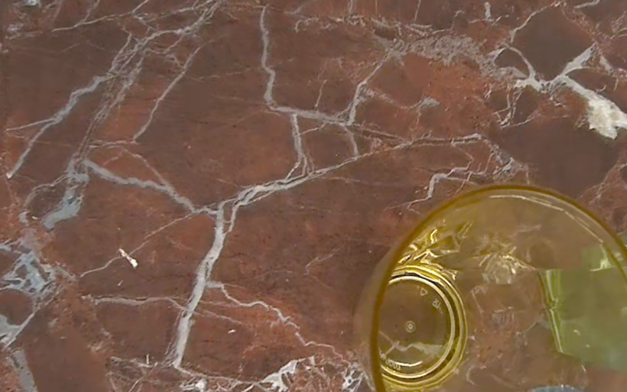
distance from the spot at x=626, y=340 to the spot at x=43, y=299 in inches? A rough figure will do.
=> 10 in
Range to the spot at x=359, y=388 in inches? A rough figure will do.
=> 10 in
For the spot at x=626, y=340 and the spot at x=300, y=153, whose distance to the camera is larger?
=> The spot at x=300, y=153
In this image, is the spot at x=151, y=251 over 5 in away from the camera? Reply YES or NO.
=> YES
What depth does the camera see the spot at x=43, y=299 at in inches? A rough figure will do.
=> 11 in
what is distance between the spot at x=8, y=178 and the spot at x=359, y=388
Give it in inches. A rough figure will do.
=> 8 in
